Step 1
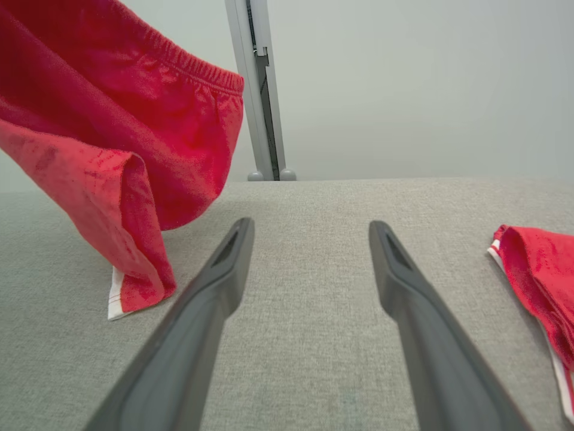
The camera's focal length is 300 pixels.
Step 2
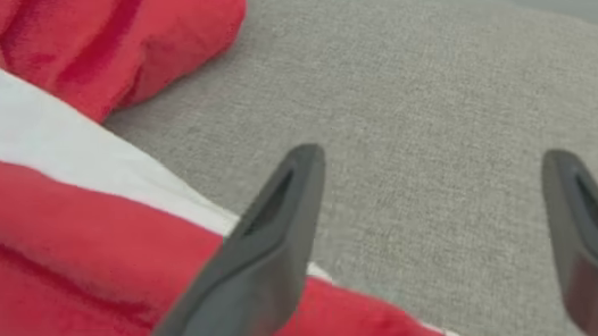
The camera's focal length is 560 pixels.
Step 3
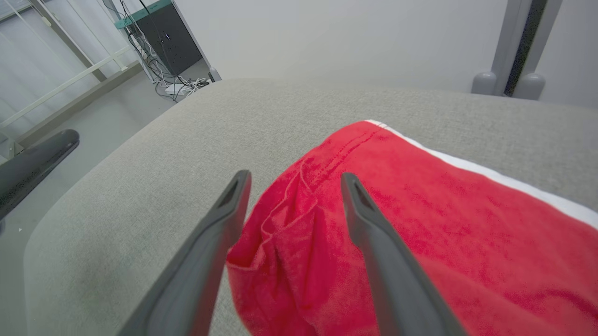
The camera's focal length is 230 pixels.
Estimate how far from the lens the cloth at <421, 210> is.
about 12.5 cm
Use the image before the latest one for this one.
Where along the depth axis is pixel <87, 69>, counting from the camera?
about 22.0 cm
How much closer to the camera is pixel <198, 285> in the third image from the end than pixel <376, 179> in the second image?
13.2 cm
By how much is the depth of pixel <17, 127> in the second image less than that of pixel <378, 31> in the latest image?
34.2 cm
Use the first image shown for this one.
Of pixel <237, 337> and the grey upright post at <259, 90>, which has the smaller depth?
pixel <237, 337>
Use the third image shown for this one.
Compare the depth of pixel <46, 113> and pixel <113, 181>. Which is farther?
pixel <46, 113>
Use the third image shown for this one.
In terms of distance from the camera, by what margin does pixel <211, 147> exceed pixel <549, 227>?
about 20.1 cm
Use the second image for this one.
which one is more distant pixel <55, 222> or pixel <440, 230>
pixel <440, 230>
